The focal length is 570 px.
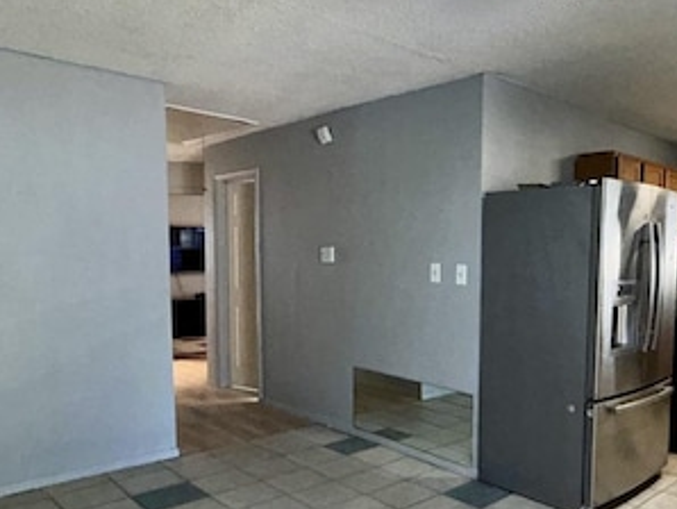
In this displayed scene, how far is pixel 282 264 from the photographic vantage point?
5260mm

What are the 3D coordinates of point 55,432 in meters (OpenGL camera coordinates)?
(-1.56, -1.07, -3.84)

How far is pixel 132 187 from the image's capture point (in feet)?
13.4

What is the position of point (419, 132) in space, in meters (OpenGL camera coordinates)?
(0.57, 0.79, -3.83)

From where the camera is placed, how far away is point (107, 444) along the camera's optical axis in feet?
13.1

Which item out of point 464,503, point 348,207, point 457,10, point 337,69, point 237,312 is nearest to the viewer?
point 457,10

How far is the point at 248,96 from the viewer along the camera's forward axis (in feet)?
14.3

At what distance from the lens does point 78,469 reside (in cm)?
389

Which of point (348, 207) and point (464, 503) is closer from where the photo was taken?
point (464, 503)

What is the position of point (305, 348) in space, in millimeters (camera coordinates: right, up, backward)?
(-209, -807, -4983)

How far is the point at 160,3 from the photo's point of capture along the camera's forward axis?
9.47ft

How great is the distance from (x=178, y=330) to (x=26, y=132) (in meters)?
6.24

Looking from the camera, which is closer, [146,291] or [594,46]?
[594,46]

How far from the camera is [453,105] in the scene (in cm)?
359

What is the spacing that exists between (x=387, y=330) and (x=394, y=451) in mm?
849

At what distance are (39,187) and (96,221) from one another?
0.32 meters

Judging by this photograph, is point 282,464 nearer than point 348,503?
No

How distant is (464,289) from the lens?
3486 millimetres

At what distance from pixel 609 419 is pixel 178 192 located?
8.19m

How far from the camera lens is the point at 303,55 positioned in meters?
3.39

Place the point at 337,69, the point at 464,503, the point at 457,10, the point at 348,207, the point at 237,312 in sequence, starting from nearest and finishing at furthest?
the point at 457,10 → the point at 464,503 → the point at 337,69 → the point at 348,207 → the point at 237,312

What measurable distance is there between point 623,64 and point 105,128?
121 inches

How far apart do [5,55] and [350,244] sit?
2.17 meters
